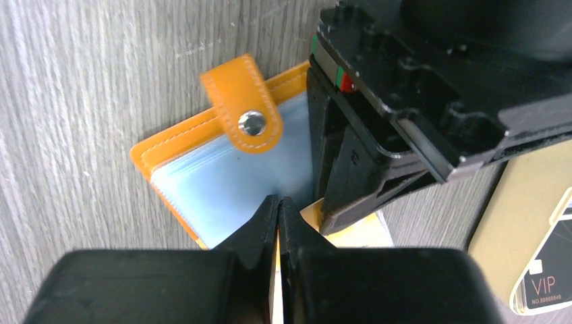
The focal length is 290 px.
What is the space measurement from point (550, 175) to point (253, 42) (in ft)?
0.589

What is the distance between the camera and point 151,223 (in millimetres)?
147

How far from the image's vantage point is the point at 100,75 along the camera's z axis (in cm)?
11.4

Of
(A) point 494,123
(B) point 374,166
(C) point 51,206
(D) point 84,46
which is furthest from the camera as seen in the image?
(C) point 51,206

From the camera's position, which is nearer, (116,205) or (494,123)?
(494,123)

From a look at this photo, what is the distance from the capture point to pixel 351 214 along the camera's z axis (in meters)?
0.131

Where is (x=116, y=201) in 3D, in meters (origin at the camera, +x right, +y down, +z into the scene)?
(-0.079, 0.017, 0.138)

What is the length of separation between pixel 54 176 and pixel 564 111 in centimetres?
17.9

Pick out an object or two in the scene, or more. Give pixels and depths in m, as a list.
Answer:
- round snap stud [253, 121]: 0.121 m
- card holder [203, 177]: 0.131 m

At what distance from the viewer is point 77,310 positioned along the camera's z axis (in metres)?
0.030

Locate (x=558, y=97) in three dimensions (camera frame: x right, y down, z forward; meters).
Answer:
(0.065, -0.016, 0.068)

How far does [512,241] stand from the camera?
0.608ft

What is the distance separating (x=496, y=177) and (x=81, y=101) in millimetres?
247

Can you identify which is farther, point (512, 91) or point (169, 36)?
point (169, 36)

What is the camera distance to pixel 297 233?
0.299 ft

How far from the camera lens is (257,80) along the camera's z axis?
11.9 cm

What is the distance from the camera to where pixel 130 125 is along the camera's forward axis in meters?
0.125

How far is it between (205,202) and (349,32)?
92 millimetres
